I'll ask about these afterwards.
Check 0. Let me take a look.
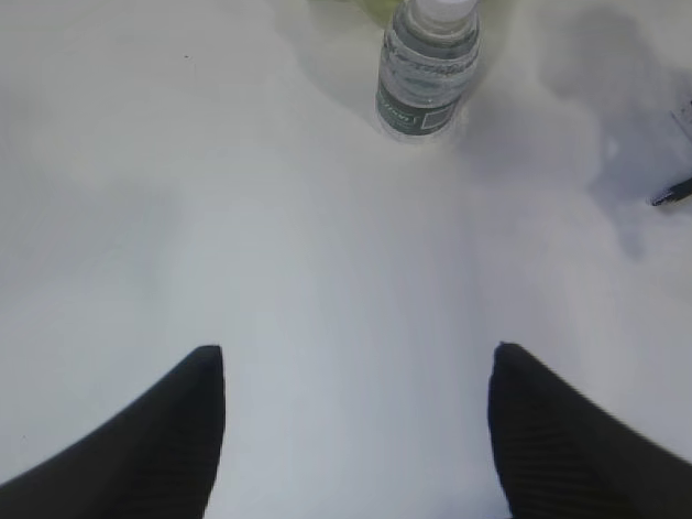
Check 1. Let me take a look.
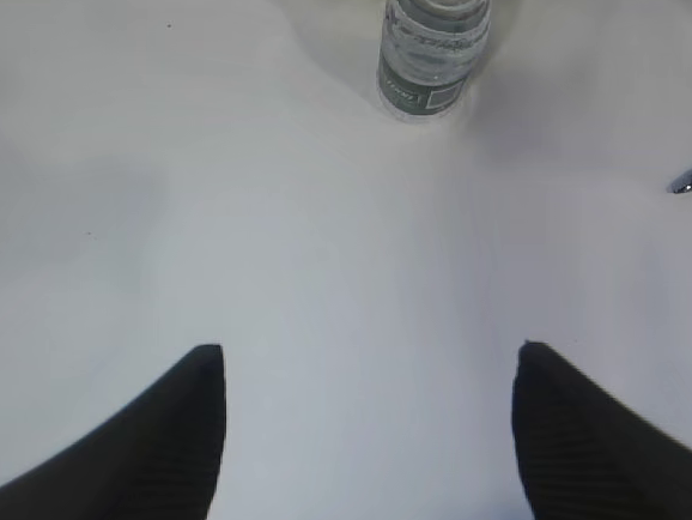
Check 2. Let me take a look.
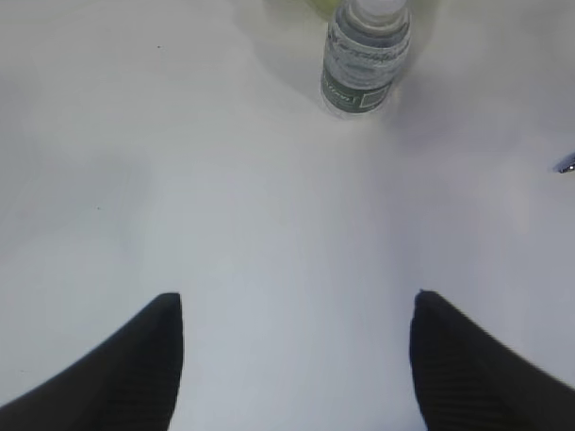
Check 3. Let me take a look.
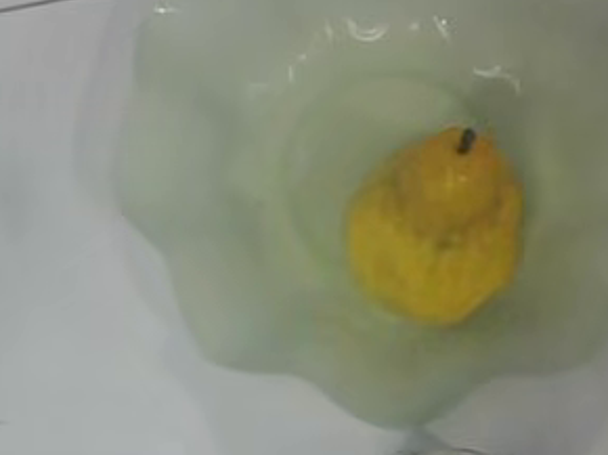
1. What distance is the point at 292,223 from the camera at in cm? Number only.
44.6
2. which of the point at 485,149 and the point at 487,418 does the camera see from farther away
point at 487,418
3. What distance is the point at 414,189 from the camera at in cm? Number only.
36.9
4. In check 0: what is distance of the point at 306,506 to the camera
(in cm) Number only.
40.0
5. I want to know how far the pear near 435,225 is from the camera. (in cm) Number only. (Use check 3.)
37.1
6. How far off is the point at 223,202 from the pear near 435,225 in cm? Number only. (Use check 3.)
10.5
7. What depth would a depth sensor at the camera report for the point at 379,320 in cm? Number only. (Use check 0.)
41.4
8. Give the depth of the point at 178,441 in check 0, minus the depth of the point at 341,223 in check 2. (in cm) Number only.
-32.4
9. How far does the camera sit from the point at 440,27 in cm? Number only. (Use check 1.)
29.3
